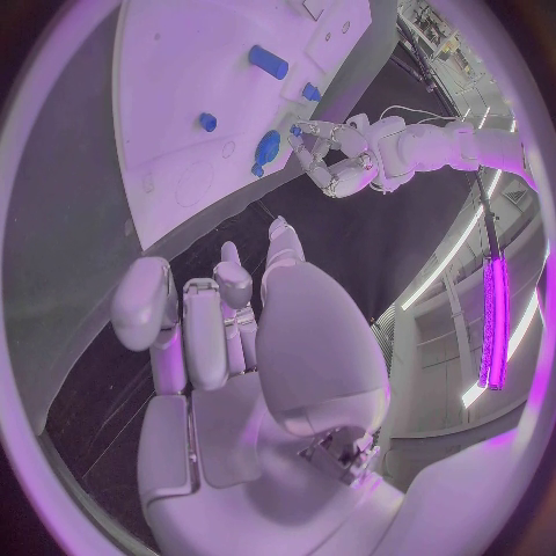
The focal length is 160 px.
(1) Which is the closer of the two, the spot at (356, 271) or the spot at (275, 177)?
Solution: The spot at (275, 177).
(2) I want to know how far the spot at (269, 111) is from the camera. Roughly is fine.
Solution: 19 cm.
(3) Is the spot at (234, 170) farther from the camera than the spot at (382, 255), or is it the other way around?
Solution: The spot at (382, 255).
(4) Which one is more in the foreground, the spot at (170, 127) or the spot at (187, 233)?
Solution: The spot at (170, 127).
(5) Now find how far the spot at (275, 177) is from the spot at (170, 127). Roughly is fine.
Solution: 36 cm.
